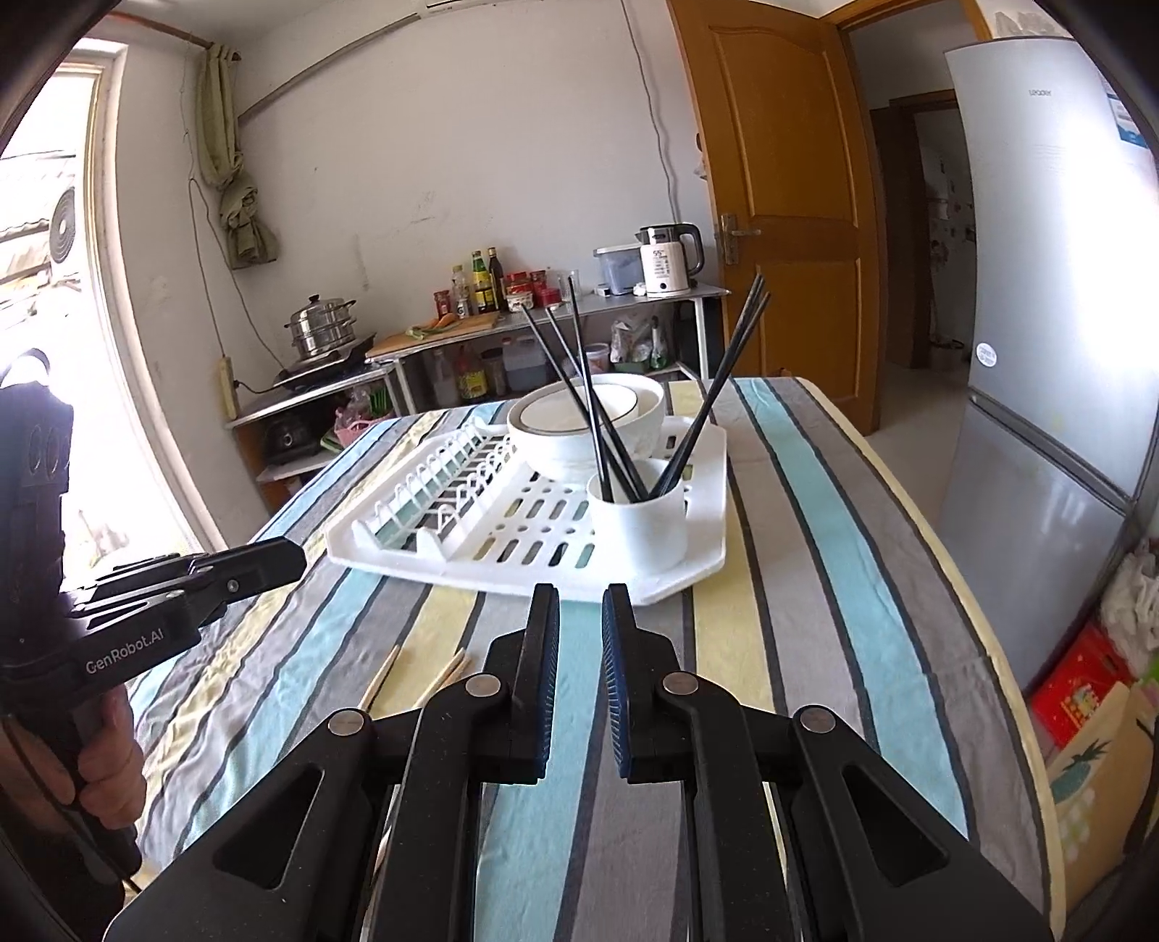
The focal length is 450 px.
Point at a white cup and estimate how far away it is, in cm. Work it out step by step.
Position in the image: (637, 538)
Edges: (593, 528), (686, 520)
Span in the image = sqrt((686 - 593)^2 + (528 - 520)^2) = 93 px
True span ≈ 6.4 cm
Depth = focal length * true span / span in the image = 450 * 6.4 / 93 = 31.0 cm
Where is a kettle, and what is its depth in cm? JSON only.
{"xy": [661, 253], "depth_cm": 124.1}
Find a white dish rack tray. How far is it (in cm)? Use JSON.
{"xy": [469, 527], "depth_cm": 39.8}
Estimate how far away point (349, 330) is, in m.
1.436
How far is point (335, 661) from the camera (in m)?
0.289
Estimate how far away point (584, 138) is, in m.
1.370
